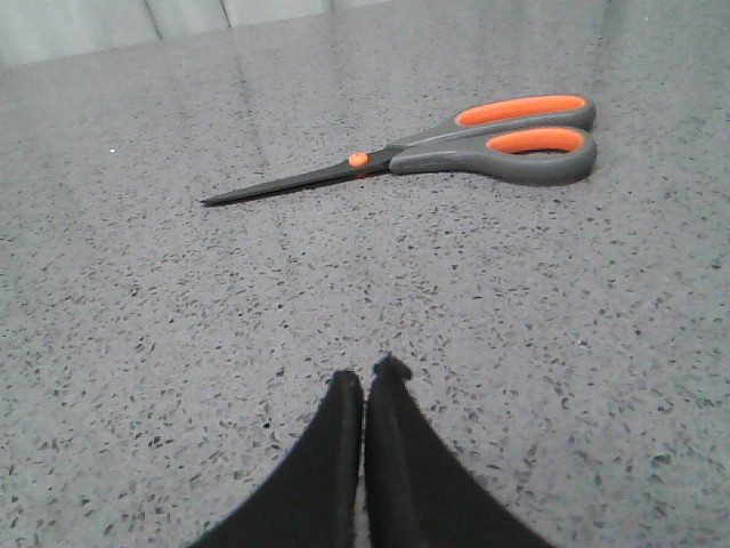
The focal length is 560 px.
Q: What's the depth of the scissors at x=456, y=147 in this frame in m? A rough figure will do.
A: 0.27 m
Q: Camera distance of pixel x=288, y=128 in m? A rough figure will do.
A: 0.34 m
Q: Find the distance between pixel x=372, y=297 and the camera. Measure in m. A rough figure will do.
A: 0.20 m
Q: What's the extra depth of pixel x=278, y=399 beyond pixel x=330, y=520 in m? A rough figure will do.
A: 0.11 m
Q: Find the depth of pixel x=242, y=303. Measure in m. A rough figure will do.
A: 0.21 m
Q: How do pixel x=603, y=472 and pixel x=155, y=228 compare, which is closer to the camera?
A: pixel x=603, y=472
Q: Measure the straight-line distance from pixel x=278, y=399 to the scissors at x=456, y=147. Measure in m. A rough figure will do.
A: 0.15 m
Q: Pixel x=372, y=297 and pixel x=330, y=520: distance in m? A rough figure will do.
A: 0.14 m
